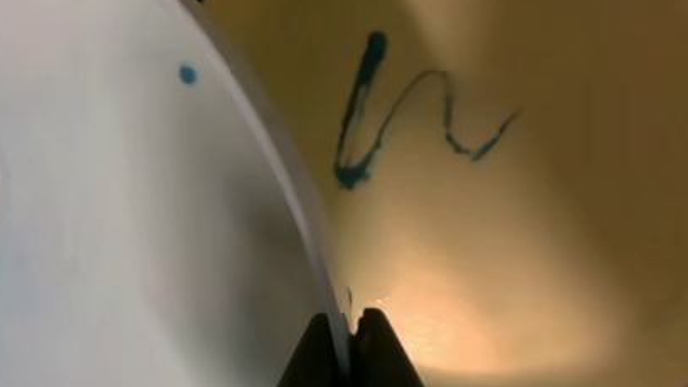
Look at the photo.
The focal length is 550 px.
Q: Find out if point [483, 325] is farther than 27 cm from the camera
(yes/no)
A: no
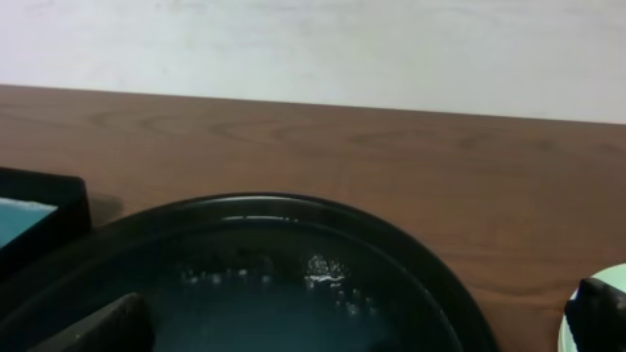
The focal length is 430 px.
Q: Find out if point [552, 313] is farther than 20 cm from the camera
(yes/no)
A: yes
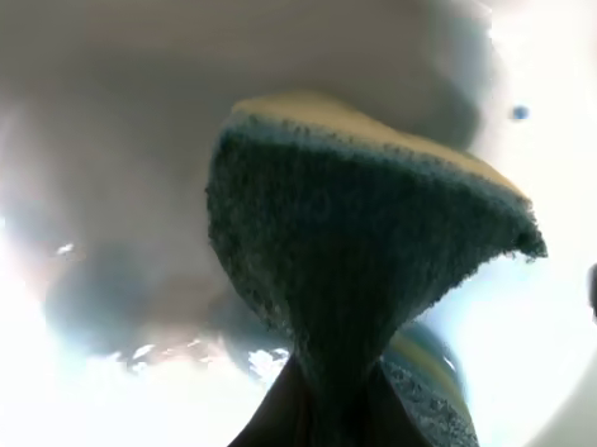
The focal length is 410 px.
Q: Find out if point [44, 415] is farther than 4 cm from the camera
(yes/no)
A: yes
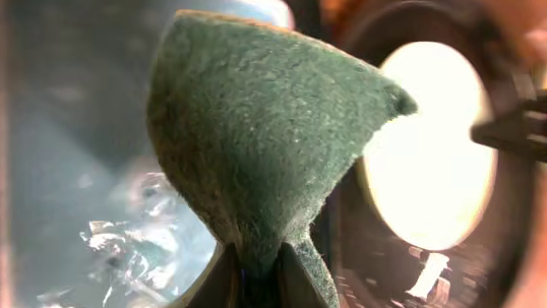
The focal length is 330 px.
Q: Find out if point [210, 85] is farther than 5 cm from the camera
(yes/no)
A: yes
